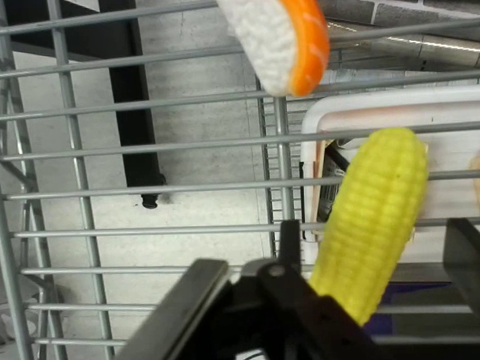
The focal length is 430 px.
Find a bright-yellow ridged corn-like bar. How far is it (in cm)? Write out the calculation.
Position in the image: (370, 223)
Endpoints: (332, 206), (410, 238)
Span in pixels = √((410 - 332)² + (238 - 206)²) = 84 px
True span ≈ 3.1 cm
Distance from the camera = focal length × true span / span in pixels = 430 × 3.1 / 84 = 15.9 cm
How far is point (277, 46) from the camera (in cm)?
15.8
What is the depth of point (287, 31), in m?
0.16
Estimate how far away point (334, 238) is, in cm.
15.8
